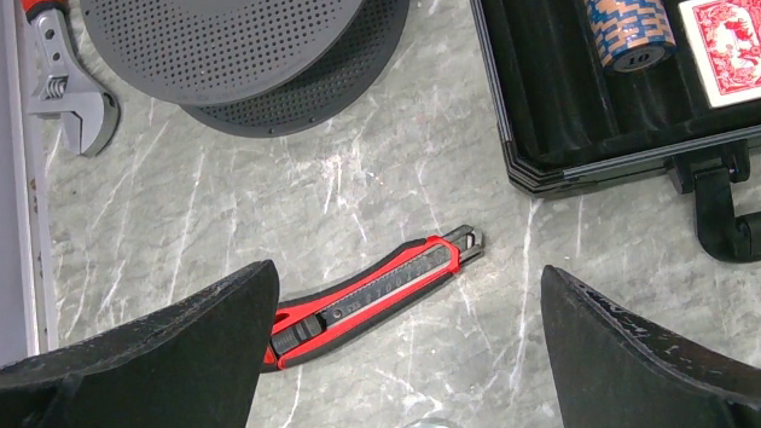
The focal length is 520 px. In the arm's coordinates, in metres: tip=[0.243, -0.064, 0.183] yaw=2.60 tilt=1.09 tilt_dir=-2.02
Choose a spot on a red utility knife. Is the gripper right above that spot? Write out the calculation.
Red utility knife: pixel (371, 290)
Going straight down, the gripper lands at: (465, 298)
Gap right in the image ≈ -0.055 m
Gap up in the image ≈ 0.004 m
Image right, in the arm's axes = (cos(yaw), sin(yaw)) = (cos(2.60), sin(2.60)) = (-0.857, 0.516)
Image up, in the arm's axes = (-sin(yaw), cos(yaw)) = (-0.516, -0.857)
Move = gap right × image right + gap up × image up = -0.055 × (-0.857, 0.516) + 0.004 × (-0.516, -0.857) = (0.045, -0.032) m
Target = tip + move = (0.243, -0.064) + (0.045, -0.032) = (0.288, -0.096) m
Length of the move = √(0.045² + (-0.032)²) = 0.055 m
Lined up (within 0.02 m)? 0.055 ≥ 0.02, so no
